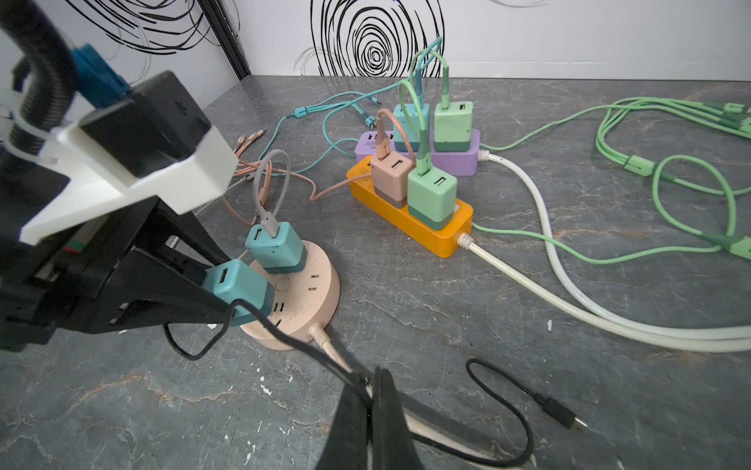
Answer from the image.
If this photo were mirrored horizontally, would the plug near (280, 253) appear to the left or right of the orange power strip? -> right
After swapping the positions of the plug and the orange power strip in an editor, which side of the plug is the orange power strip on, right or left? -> left
